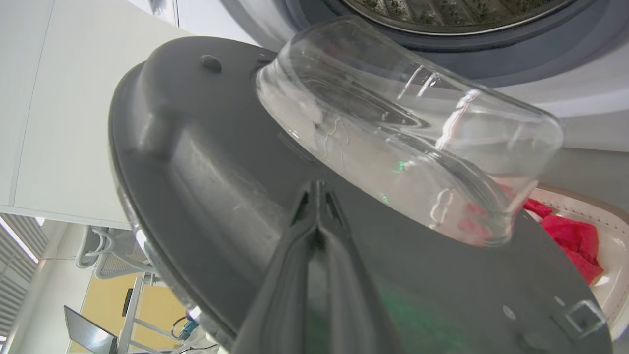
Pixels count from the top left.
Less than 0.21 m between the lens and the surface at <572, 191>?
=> no
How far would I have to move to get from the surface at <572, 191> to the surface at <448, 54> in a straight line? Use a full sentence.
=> The actual distance between the surface at <572, 191> and the surface at <448, 54> is close to 0.297 m.
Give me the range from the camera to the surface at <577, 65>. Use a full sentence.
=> Along the camera's viewing axis, the surface at <577, 65> is 0.239 m out.
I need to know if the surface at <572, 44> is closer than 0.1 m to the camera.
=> no
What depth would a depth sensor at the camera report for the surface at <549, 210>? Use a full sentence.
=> The surface at <549, 210> has a depth from the camera of 0.463 m.
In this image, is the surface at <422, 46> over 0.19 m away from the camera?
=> yes
